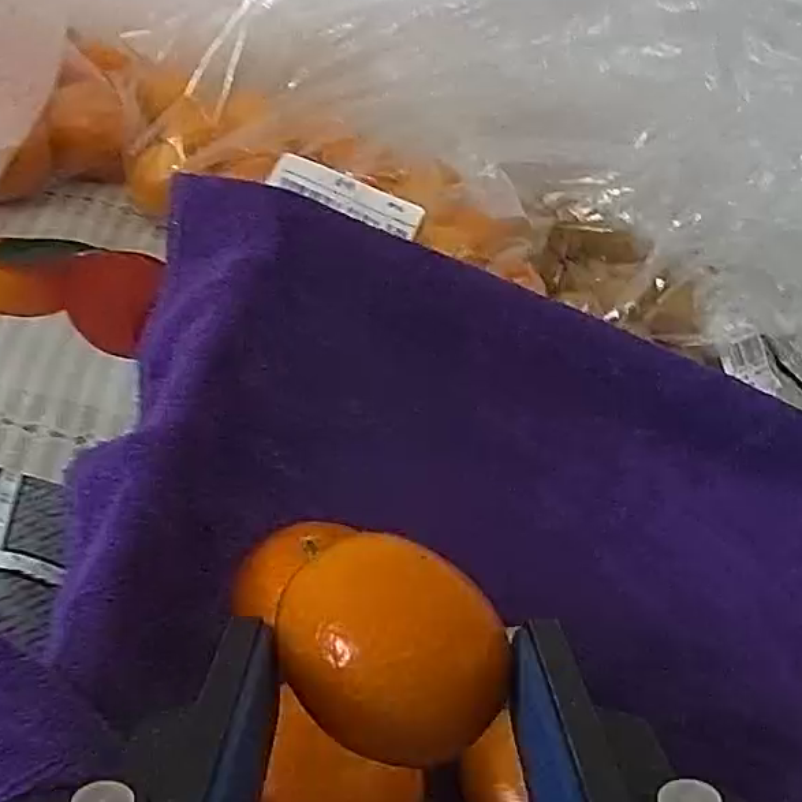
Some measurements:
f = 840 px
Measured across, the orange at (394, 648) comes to three centimetres.
